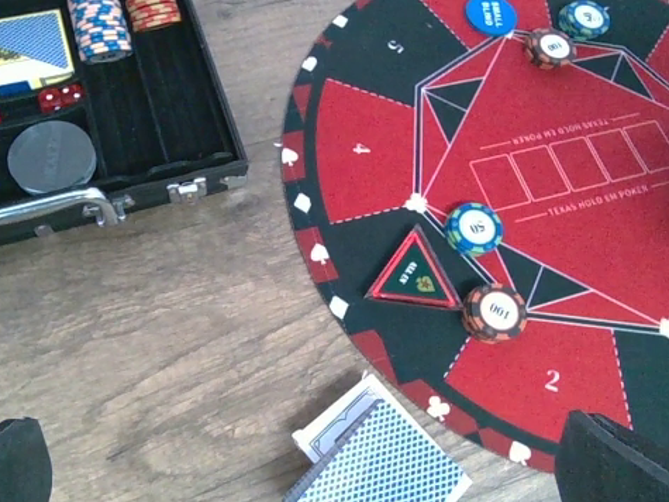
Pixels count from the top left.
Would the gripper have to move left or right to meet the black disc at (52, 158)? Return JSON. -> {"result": "left"}
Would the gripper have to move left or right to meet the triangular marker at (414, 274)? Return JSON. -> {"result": "right"}
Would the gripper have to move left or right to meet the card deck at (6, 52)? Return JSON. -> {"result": "left"}
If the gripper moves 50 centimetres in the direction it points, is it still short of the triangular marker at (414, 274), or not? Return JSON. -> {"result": false}
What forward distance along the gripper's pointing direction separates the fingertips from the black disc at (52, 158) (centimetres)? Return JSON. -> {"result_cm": 31.5}
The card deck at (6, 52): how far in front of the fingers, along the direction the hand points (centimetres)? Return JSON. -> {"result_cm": 37.0}
